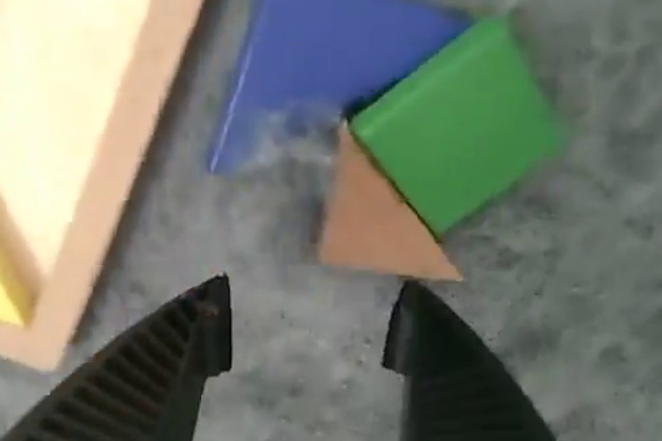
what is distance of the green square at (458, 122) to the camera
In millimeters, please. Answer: 128 mm
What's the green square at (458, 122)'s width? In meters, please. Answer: 0.036 m
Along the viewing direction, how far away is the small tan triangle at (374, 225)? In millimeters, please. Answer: 138 mm
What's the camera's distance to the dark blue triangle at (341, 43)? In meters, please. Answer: 0.126 m
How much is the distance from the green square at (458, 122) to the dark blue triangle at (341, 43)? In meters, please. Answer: 0.030 m
